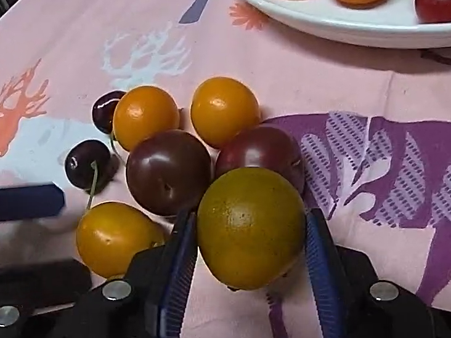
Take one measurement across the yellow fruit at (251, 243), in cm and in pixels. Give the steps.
Real span ≈ 4.0 cm
Edges: (251, 167), (251, 289)
Span in pixels = 289 - 167 = 122 px
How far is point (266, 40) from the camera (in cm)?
24.3
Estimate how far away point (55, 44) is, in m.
0.332
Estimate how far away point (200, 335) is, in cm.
13.8
